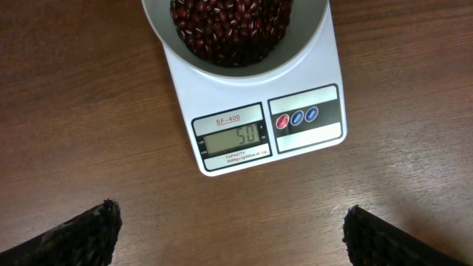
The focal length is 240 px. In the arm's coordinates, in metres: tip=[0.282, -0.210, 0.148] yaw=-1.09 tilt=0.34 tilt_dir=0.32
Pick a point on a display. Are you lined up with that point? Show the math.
Display: at (242, 136)
Spot straight below the gripper: (228, 150)
Gap right in the image ≈ 0.013 m
Gap up in the image ≈ 0.015 m
Image right, in the arm's axes = (cos(yaw), sin(yaw)) = (cos(-1.09), sin(-1.09)) = (0.462, -0.887)
Image up, in the arm's axes = (-sin(yaw), cos(yaw)) = (0.887, 0.462)
Move = gap right · image right + gap up · image up = 0.013 · (0.462, -0.887) + 0.015 · (0.887, 0.462) = (0.019, -0.005) m
Goal = tip + move = (0.282, -0.210) + (0.019, -0.005) = (0.301, -0.215) m
Distance to move = √(0.019² + (-0.005)²) = 0.01965 m
Lined up (within 0.02 m)? 0.01965 < 0.02, so yes
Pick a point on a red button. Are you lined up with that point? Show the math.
Red button: at (283, 120)
Spot straight below the gripper: (228, 150)
Gap right in the image ≈ 0.052 m
Gap up in the image ≈ 0.029 m
Image right, in the arm's axes = (cos(yaw), sin(yaw)) = (cos(-1.09), sin(-1.09)) = (0.462, -0.887)
Image up, in the arm's axes = (-sin(yaw), cos(yaw)) = (0.887, 0.462)
Move = gap right · image right + gap up · image up = 0.052 · (0.462, -0.887) + 0.029 · (0.887, 0.462) = (0.050, -0.033) m
Goal = tip + move = (0.282, -0.210) + (0.050, -0.033) = (0.332, -0.243) m
Distance to move = √(0.050² + (-0.033)²) = 0.060 m
Lined up (within 0.02 m)? 0.060 ≥ 0.02, so no
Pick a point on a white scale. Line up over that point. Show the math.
White scale: at (261, 120)
Spot straight below the gripper: (228, 150)
Gap right in the image ≈ 0.032 m
Gap up in the image ≈ 0.029 m
Image right, in the arm's axes = (cos(yaw), sin(yaw)) = (cos(-1.09), sin(-1.09)) = (0.462, -0.887)
Image up, in the arm's axes = (-sin(yaw), cos(yaw)) = (0.887, 0.462)
Move = gap right · image right + gap up · image up = 0.032 · (0.462, -0.887) + 0.029 · (0.887, 0.462) = (0.041, -0.015) m
Goal = tip + move = (0.282, -0.210) + (0.041, -0.015) = (0.323, -0.225) m
Distance to move = √(0.041² + (-0.015)²) = 0.044 m
Already lined up (within 0.02 m)? 0.044 ≥ 0.02, so no
